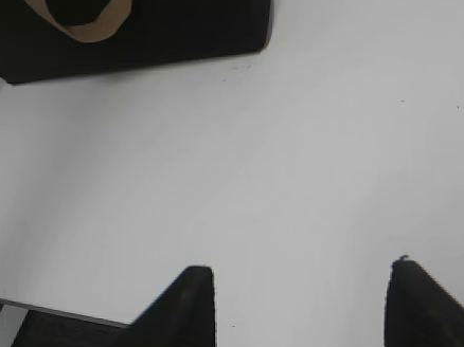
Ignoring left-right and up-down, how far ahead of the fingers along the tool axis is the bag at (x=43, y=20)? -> The bag at (x=43, y=20) is 351 millimeters ahead.
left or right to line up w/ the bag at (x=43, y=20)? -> Confirmed: left.
